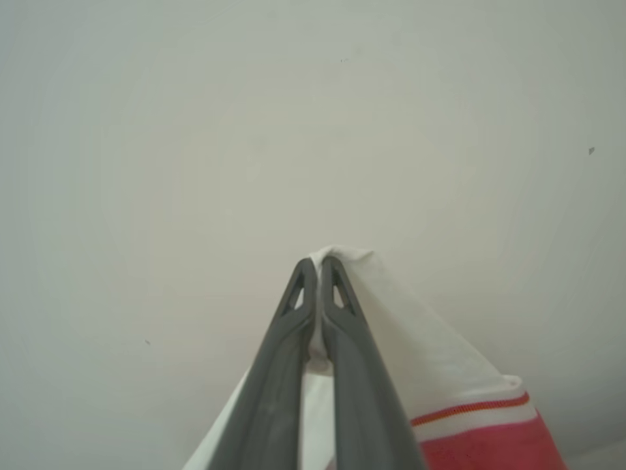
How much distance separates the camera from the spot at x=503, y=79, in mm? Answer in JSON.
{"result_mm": 306}
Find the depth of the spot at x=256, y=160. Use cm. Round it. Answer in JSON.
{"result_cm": 36}
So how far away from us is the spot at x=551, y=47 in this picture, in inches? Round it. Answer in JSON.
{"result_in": 12}
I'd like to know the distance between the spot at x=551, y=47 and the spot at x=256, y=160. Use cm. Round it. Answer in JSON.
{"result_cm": 31}
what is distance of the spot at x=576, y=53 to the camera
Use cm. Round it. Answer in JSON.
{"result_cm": 29}
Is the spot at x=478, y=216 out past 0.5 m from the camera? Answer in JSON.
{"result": false}
